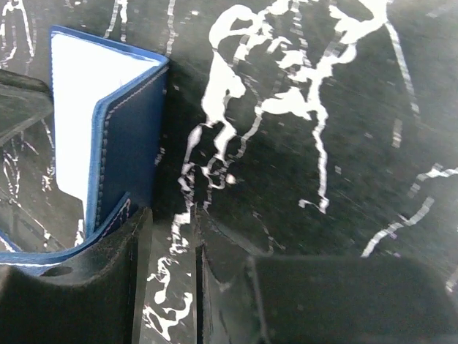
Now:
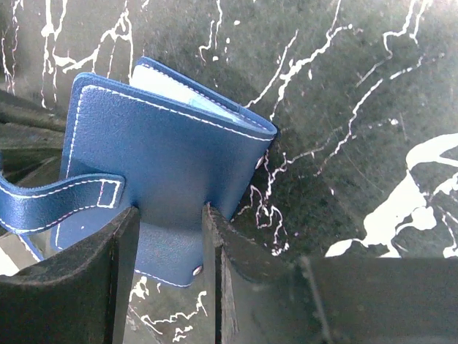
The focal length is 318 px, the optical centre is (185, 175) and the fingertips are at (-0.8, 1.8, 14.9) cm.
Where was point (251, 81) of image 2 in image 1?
[103, 14]
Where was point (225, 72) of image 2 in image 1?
[87, 12]
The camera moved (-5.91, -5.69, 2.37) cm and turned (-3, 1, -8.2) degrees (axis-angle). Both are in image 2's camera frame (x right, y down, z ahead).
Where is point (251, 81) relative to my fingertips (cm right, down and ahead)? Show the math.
In image 1: (103, 14)
Lens distortion: small
With the camera's turn undone = (103, 14) rotated by (3, -1, 8.2) degrees = (120, -19)
Disparity in x = 120 - 251 = -131 px
Pixels from centre = 120 - 185 = -65 px
Depth = (focal length * move right - pixels from centre * move ahead) / disparity = (318 * (-5.91) - (-65) * 2.37) / (-131) = (-1879.38 - (-154.05)) / (-131) = -1725.33 / (-131) = 13.2 cm
Right of the camera = (x - centre x) * depth / focal length = (251 - 185) * 13.2 / 318 = 2.7 cm
Down from the camera = (y - centre y) * depth / focal length = (81 - 175) * 13.2 / 318 = -3.9 cm
Offset = (right, down, depth) - fingertips = (2.7, -3.9, 13.2) - (-0.8, 1.8, 14.9) = (3.5, -5.7, -1.7) cm
Between the fingers? no
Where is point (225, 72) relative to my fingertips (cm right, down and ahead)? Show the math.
In image 1: (87, 12)
Lens distortion: small
With the camera's turn undone = (87, 12) rotated by (3, -1, 8.2) degrees = (104, -24)
Disparity in x = 104 - 225 = -121 px
Pixels from centre = 104 - 185 = -81 px
Depth = (focal length * move right - pixels from centre * move ahead) / disparity = (318 * (-5.91) - (-81) * 2.37) / (-121) = (-1879.38 - (-191.97)) / (-121) = -1687.41 / (-121) = 13.9 cm
Right of the camera = (x - centre x) * depth / focal length = (225 - 185) * 13.9 / 318 = 1.7 cm
Down from the camera = (y - centre y) * depth / focal length = (72 - 175) * 13.9 / 318 = -4.5 cm
Offset = (right, down, depth) - fingertips = (1.7, -4.5, 13.9) - (-0.8, 1.8, 14.9) = (2.5, -6.3, -1.0) cm
Between the fingers? no
